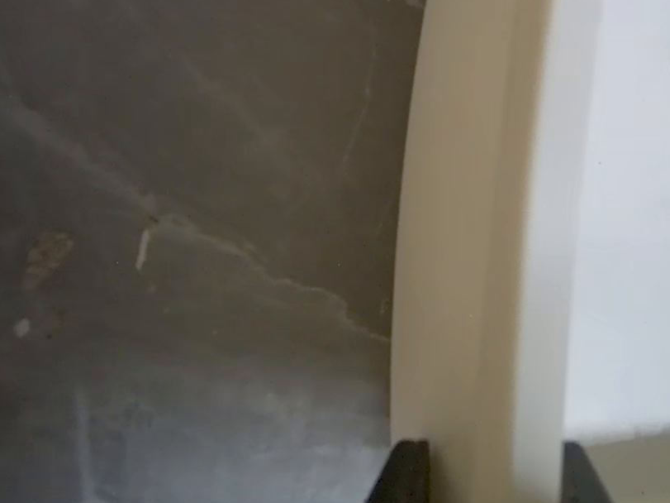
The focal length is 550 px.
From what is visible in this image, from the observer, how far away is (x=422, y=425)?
0.093 meters

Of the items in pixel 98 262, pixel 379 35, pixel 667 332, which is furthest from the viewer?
pixel 667 332

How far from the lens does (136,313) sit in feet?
0.440

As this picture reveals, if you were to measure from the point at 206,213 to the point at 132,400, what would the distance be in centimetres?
3.8

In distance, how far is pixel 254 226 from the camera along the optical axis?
143mm

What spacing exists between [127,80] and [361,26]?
0.194 feet

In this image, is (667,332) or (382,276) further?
(667,332)

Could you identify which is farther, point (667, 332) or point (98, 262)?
point (667, 332)

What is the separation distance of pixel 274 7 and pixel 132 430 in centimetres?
9.5

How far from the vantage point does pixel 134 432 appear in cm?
13.5

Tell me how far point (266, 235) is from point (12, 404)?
0.054m

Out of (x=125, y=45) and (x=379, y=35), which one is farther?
(x=379, y=35)

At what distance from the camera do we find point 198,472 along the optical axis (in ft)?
0.457

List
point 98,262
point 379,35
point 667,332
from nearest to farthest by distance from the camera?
1. point 98,262
2. point 379,35
3. point 667,332

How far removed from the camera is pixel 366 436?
154 millimetres

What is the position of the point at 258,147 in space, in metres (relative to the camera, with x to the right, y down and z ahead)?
(-0.017, -0.024, 0.143)

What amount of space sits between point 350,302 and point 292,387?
23 millimetres

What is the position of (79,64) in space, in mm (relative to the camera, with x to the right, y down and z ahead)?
(-51, -38, 129)

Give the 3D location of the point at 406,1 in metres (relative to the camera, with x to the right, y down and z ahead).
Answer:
(0.021, -0.069, 0.157)

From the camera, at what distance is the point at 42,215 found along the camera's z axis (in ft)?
0.419

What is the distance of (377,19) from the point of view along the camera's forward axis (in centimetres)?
15.4

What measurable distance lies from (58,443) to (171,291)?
0.031 meters

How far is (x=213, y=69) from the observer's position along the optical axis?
0.139 m
